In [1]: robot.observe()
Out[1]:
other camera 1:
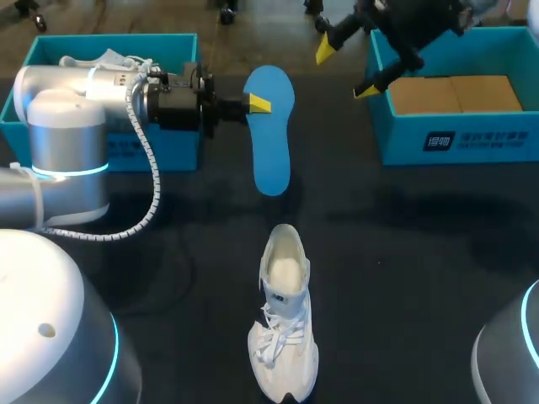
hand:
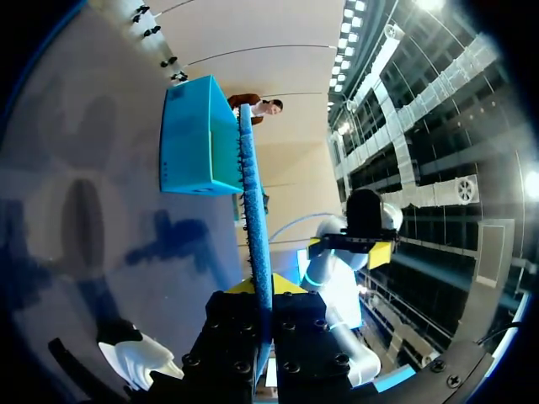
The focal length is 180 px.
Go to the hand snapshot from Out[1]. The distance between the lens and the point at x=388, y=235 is 0.23 m.
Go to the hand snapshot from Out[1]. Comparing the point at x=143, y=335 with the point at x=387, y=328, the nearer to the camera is the point at x=143, y=335.
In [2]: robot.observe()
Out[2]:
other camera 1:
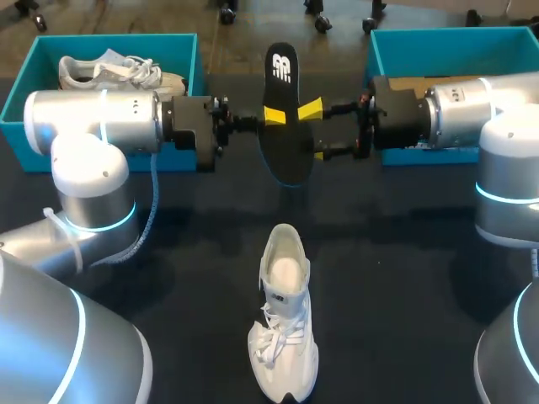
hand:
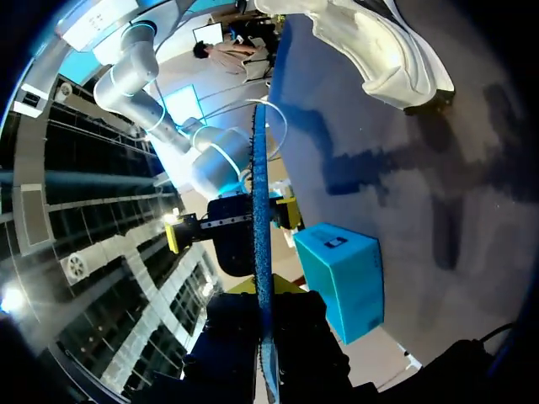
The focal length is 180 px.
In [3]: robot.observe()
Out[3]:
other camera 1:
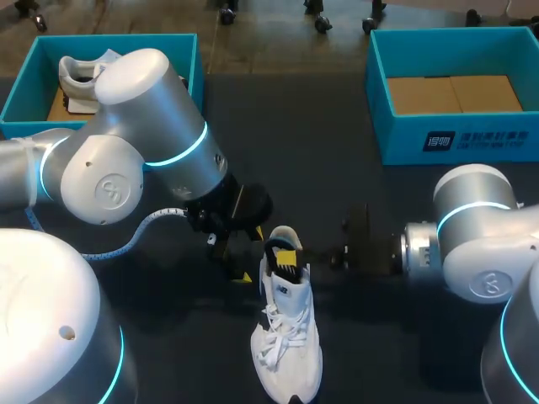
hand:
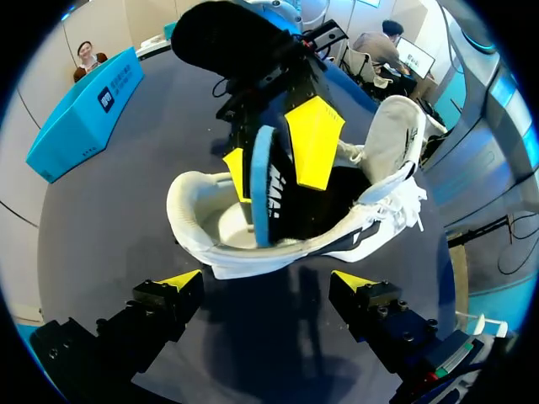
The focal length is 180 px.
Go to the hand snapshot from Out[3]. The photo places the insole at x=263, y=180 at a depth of 0.08 m.
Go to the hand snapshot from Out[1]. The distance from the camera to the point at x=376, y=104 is 4.16 m.
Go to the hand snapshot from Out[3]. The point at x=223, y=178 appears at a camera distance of 0.13 m.
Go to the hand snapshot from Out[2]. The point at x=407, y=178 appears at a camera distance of 0.22 m.
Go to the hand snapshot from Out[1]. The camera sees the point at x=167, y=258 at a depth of 0.37 m.
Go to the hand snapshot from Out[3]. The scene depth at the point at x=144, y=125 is 0.27 m.
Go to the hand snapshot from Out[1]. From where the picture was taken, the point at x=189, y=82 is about 0.36 m away.
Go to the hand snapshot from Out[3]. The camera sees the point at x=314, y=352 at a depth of 0.15 m.
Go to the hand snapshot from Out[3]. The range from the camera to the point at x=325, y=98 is 0.07 m.
